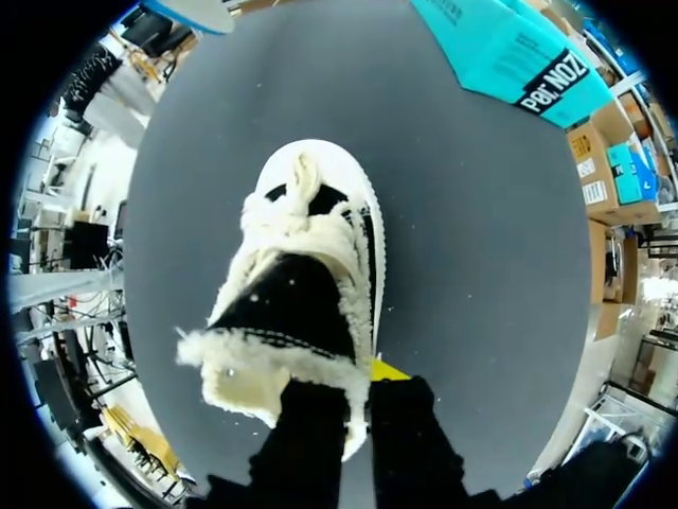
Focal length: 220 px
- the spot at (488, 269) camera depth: 186 millimeters
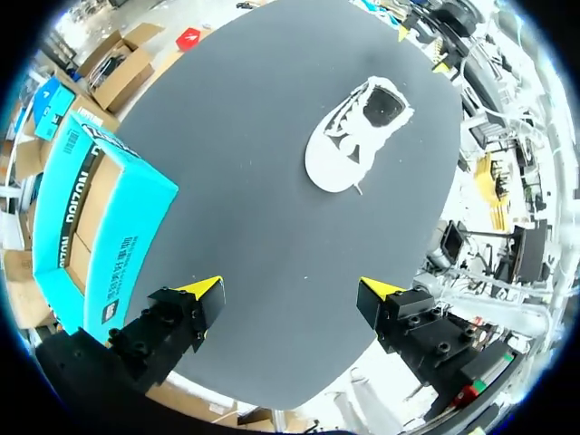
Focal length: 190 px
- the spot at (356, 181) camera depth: 308 millimeters
